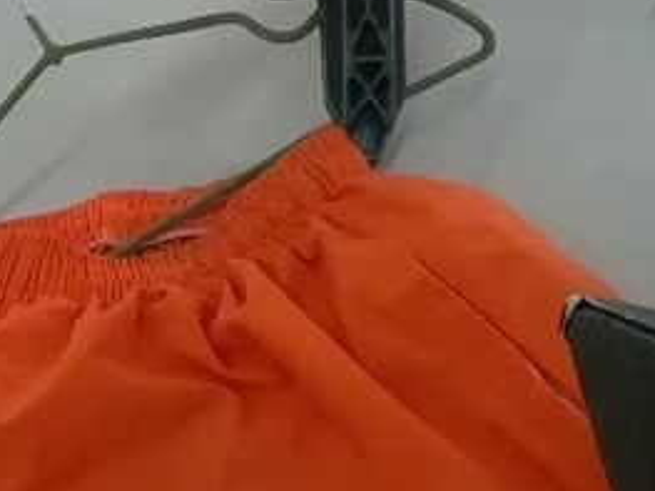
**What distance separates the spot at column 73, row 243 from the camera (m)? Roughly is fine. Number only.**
0.35

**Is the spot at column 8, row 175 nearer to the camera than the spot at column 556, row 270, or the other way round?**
spot at column 556, row 270

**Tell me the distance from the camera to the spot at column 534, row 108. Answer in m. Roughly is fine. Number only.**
0.39

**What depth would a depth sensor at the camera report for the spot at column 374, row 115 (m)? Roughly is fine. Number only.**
0.38

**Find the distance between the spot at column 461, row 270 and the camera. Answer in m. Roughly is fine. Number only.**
0.28

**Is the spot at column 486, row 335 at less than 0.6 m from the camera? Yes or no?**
Yes.

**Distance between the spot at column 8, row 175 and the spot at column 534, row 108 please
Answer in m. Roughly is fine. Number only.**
0.22

